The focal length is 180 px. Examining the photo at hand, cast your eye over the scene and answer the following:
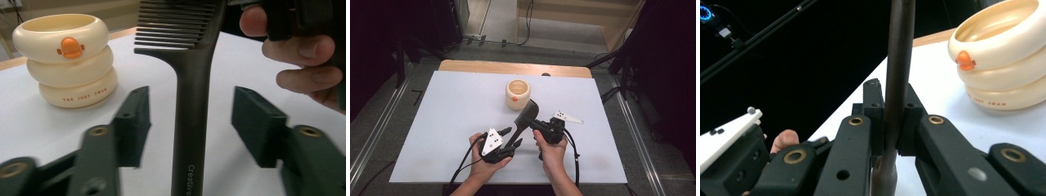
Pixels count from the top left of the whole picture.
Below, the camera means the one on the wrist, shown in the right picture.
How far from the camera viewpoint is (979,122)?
0.225 m

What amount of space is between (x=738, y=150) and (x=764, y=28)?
3.410ft

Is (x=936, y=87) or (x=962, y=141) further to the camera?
(x=936, y=87)

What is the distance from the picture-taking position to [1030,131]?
18.3cm

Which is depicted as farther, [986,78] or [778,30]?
[778,30]

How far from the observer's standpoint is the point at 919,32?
1.453 metres

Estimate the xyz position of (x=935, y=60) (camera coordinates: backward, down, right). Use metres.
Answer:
(-0.402, -0.086, 0.142)

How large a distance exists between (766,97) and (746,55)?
246 mm

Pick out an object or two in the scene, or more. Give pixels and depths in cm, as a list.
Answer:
- cup [1002,61]: 17.1 cm

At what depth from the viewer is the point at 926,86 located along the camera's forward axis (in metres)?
0.348

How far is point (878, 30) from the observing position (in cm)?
135.7

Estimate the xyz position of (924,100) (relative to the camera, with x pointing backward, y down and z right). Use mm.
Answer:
(-321, 6, 94)

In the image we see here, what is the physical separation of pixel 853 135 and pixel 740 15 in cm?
115.5

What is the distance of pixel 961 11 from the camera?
1.318m

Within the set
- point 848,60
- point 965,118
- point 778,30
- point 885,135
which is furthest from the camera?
point 848,60

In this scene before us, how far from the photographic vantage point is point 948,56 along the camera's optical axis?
1.253 feet

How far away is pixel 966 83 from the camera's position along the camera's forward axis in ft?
0.735

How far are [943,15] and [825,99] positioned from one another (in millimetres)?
1025
